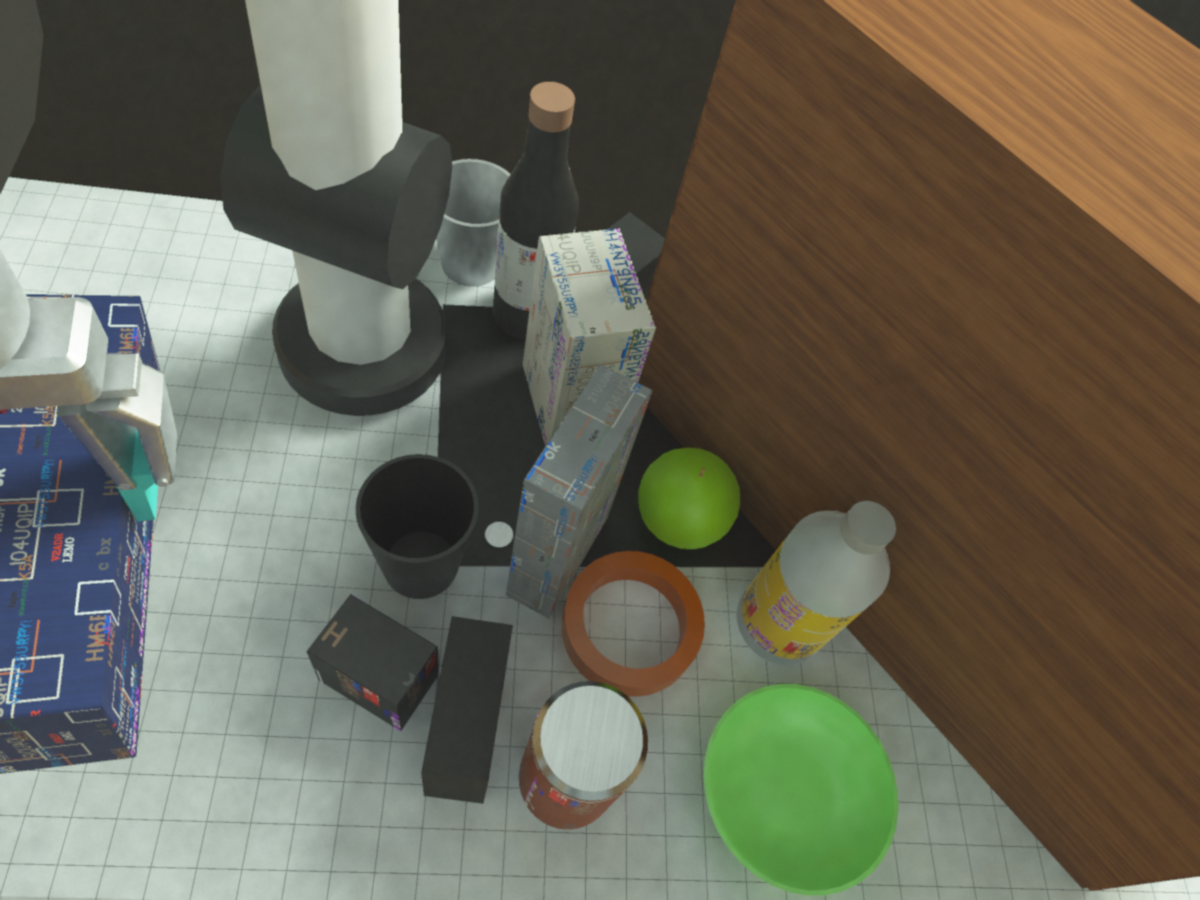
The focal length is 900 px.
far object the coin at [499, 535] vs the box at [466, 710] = the coin
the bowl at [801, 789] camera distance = 0.626 m
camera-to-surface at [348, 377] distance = 0.702 m
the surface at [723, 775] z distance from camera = 0.616 m
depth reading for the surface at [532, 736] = 0.508 m
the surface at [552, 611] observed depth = 0.658 m
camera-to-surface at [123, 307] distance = 0.452 m
